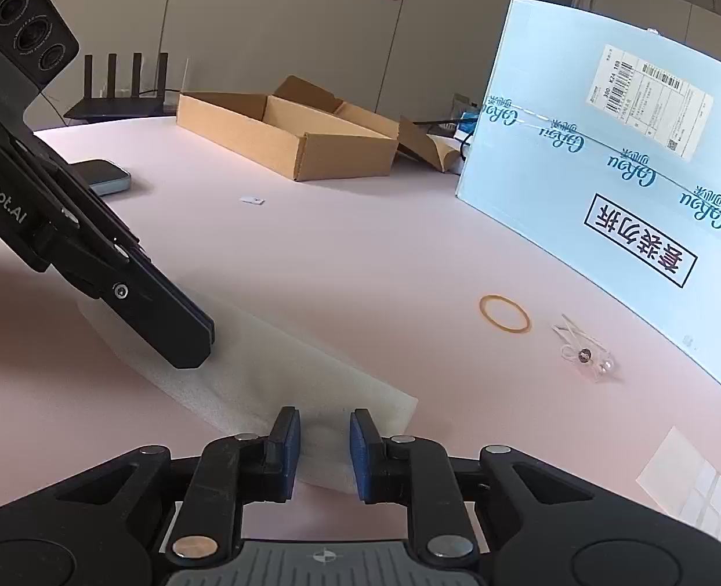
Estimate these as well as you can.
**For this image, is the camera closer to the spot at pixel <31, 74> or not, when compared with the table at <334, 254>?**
yep

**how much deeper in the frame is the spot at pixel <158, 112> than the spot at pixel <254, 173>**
695 mm

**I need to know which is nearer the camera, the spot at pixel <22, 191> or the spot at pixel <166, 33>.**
the spot at pixel <22, 191>

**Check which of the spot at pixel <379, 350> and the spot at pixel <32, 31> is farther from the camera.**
the spot at pixel <379, 350>

